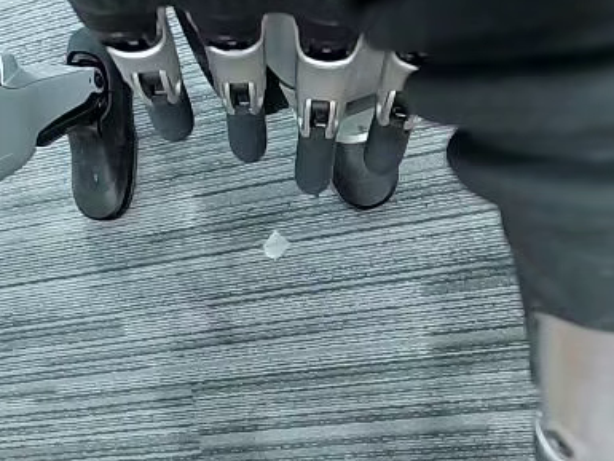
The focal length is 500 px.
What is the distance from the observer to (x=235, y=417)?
489mm

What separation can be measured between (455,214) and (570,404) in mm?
403

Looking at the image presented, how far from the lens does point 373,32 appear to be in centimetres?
6.5

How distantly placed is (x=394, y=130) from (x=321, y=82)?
0.117 feet

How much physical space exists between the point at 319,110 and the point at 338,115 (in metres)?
0.011

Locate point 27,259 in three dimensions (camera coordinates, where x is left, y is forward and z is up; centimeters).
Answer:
(30.0, 52.1, -3.1)

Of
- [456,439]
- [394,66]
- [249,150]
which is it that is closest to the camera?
[394,66]

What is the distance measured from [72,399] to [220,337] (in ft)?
0.600

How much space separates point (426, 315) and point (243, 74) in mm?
374

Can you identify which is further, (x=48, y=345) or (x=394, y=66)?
(x=48, y=345)

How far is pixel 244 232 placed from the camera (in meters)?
0.493

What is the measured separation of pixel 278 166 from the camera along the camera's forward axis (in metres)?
0.490

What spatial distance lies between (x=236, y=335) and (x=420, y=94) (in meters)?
0.450

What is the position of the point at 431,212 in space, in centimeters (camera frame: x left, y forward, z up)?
(-11.4, 47.1, 1.5)

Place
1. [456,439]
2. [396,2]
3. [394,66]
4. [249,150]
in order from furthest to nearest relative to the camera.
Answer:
[456,439] > [249,150] > [394,66] > [396,2]

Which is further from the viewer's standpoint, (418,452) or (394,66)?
(418,452)

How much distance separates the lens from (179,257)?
0.501m

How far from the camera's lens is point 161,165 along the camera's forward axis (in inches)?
19.86

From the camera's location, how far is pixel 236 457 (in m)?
0.487

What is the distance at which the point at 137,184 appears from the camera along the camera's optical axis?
19.98 inches

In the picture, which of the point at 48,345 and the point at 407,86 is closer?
the point at 407,86

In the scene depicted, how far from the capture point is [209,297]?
496 millimetres

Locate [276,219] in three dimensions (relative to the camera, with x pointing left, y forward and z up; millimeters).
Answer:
(30, 489, 10)
